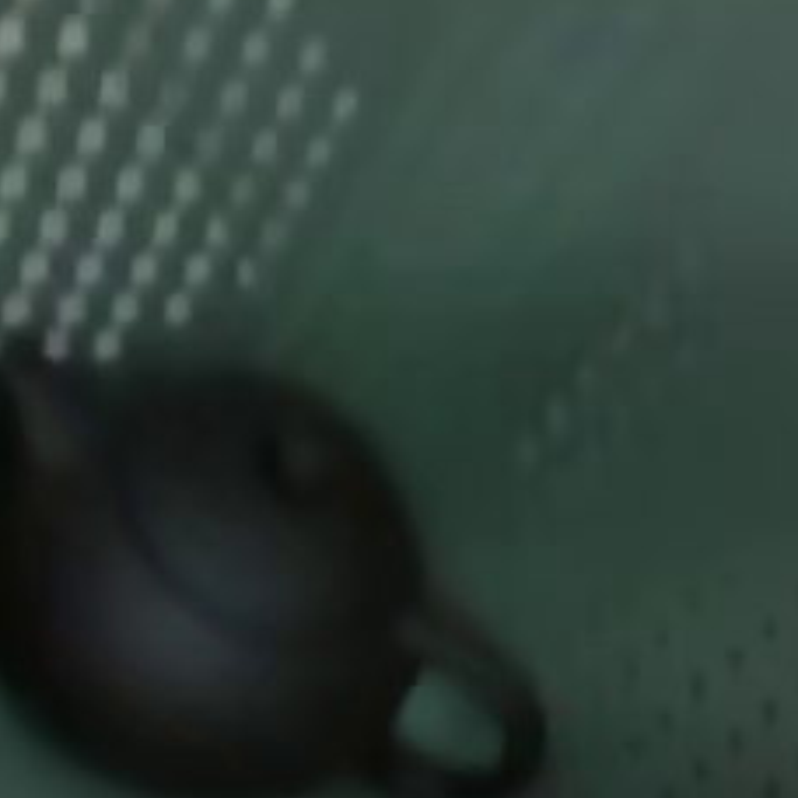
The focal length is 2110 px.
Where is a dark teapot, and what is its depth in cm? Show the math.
Position in the image: (194, 565)
Opposite edges: (238, 795), (287, 385)
Apparent size = √((287 - 238)² + (795 - 385)²) = 413 px
Actual size ≈ 6.8 cm
Distance from the camera = focal length · actual size / apparent size = 2110 · 6.8 / 413 = 34.7 cm
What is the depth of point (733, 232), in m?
0.331
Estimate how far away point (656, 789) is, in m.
0.365
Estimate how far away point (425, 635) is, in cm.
35.5
